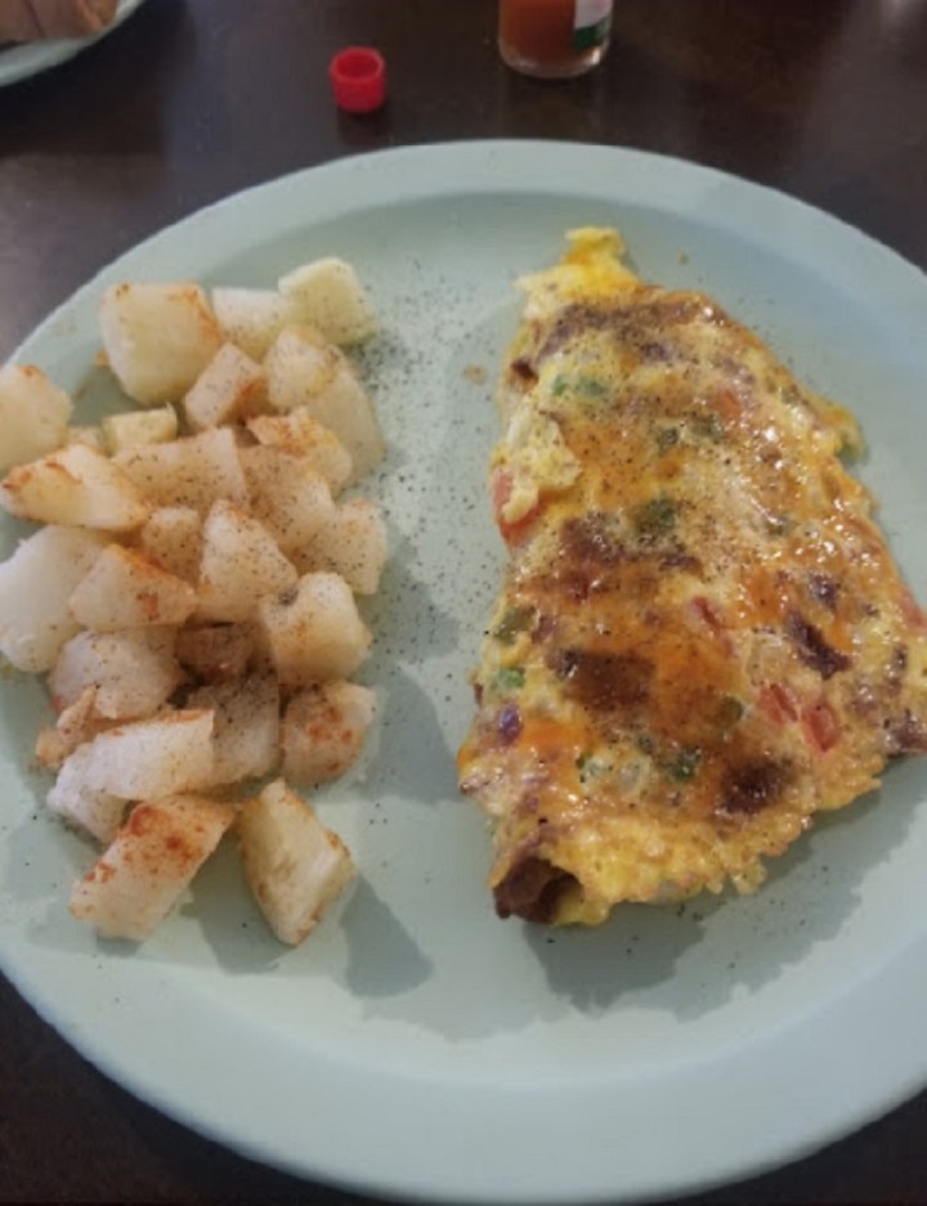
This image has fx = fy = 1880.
Q: How long is the diced red tomato @ <500, 502> in actual size?
A: Approx. 1.8 centimeters.
Q: What does the diced potato @ <291, 861> measure lengthwise?
A: Approx. 3.3 centimeters.
Q: Before I do anything, I need to know how wide the diced red tomato @ <500, 502> is.
A: Approx. 1.1 centimeters.
Q: How far off is the diced red tomato @ <500, 502> from whoever took this picture?
A: Approx. 46.1 centimeters.
Q: Jaw opening for the diced potato @ <291, 861>?
A: Approx. 2.2 centimeters.
